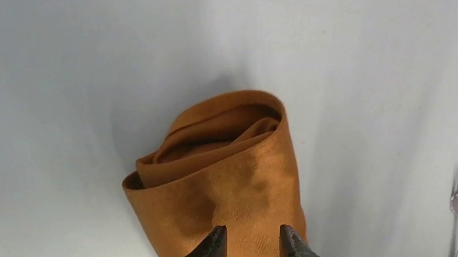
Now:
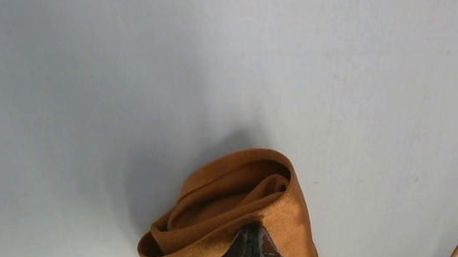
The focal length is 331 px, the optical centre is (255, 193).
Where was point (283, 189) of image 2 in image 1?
[274, 128]
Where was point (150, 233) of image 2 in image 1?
[136, 173]
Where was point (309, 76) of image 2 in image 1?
[298, 27]
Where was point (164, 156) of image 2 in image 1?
[153, 90]
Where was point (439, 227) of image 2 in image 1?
[421, 208]
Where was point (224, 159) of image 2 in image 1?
[214, 98]
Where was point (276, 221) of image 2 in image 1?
[263, 159]
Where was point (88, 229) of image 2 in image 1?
[71, 161]
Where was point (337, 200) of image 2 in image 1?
[323, 164]
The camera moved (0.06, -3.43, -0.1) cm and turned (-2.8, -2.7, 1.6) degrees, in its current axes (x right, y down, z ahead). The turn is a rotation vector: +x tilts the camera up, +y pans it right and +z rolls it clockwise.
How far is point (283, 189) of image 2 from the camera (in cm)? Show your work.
In image 1: (274, 128)
Lens distortion: small
With the camera's turn undone = (274, 128) rotated by (2.8, 2.7, -1.6) degrees = (288, 110)
Disparity in y = 110 − 189 = -79 px
Pixels from centre = 110 − 193 = -83 px
Depth = (focal length × move down − pixels from centre × move ahead) ÷ disparity = (331 × (-3.43) − (-83) × (-0.1)) ÷ (-79) = (-1135.33 − 8.3) ÷ (-79) = -1143.63 ÷ (-79) = 14.5 cm
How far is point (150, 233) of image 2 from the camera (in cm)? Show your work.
In image 1: (136, 173)
Lens distortion: small
With the camera's turn undone = (136, 173) rotated by (2.8, 2.7, -1.6) degrees = (152, 160)
Disparity in y = 160 − 233 = -73 px
Pixels from centre = 160 − 193 = -33 px
Depth = (focal length × move down − pixels from centre × move ahead) ÷ disparity = (331 × (-3.43) − (-33) × (-0.1)) ÷ (-73) = (-1135.33 − 3.3) ÷ (-73) = -1138.63 ÷ (-73) = 15.6 cm
